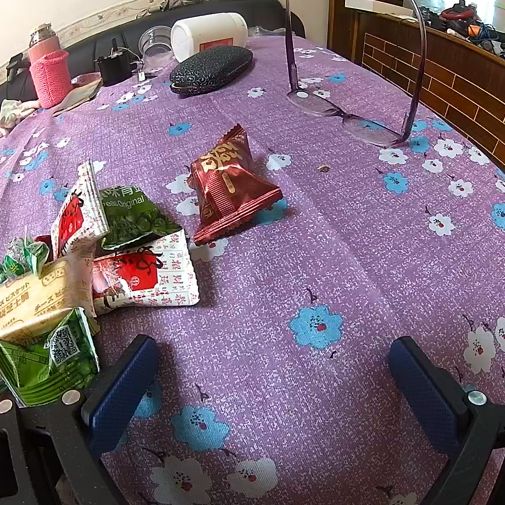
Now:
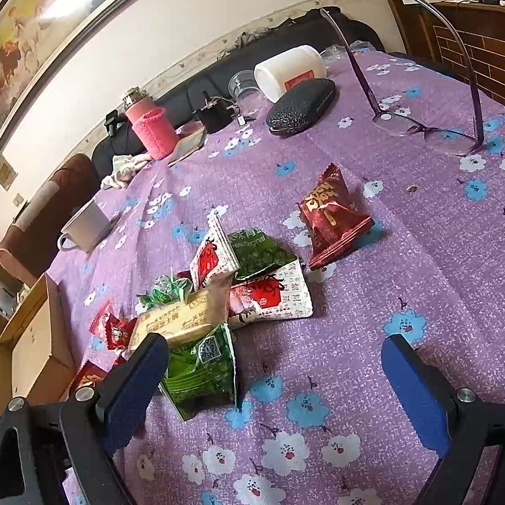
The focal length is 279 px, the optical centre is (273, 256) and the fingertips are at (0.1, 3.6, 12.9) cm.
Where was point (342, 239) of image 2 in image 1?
[240, 211]
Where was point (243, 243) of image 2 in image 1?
[117, 203]
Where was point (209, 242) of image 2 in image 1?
[75, 197]
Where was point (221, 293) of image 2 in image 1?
[82, 266]
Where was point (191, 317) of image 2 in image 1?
[45, 298]
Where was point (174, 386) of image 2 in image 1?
[29, 398]
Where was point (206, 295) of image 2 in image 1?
[63, 267]
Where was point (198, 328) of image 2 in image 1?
[55, 314]
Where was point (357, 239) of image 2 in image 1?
[257, 213]
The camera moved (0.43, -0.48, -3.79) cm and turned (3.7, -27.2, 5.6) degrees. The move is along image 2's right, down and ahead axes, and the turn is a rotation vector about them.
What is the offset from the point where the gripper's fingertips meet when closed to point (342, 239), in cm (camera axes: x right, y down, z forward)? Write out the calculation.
Same point in image 1: (240, 211)
Lens distortion: too large to triangulate
Depth by eye ~ 17.5 cm
Right of the camera = (x - centre x) * depth / focal length = (342 - 273) * 17.5 / 279 = 4.3 cm
Down from the camera = (y - centre y) * depth / focal length = (239 - 256) * 17.5 / 279 = -1.1 cm
From the fingertips = (right, down, depth) - fingertips = (4.3, -1.1, 17.5) - (0.1, 3.6, 12.9) = (4.2, -4.7, 4.6) cm
Is that point where the fingertips would close? no
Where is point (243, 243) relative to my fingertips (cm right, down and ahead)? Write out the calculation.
Same point in image 1: (117, 203)
Lens distortion: too large to triangulate
Depth by eye ~ 18.8 cm
Right of the camera = (x - centre x) * depth / focal length = (243 - 273) * 18.8 / 279 = -2.0 cm
Down from the camera = (y - centre y) * depth / focal length = (243 - 256) * 18.8 / 279 = -0.9 cm
From the fingertips = (right, down, depth) - fingertips = (-2.0, -0.9, 18.8) - (0.1, 3.6, 12.9) = (-2.1, -4.5, 5.9) cm
Is that point where the fingertips would close? no
